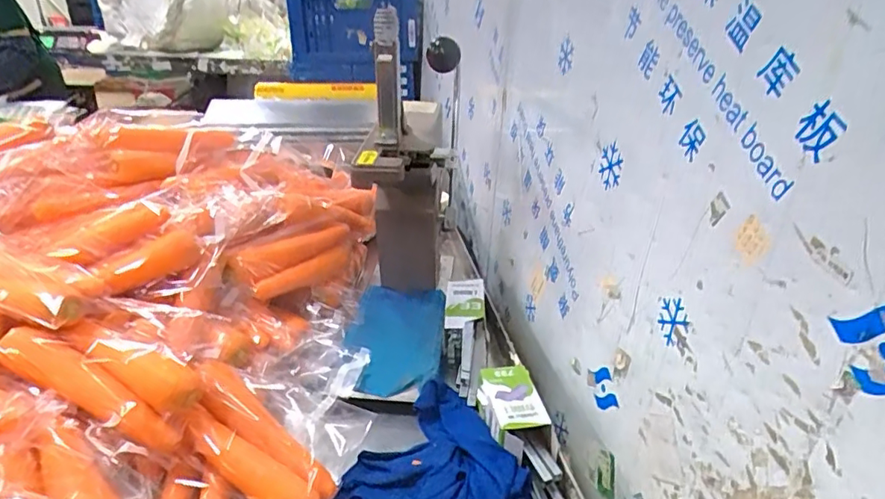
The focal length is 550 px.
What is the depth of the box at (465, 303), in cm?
83.7
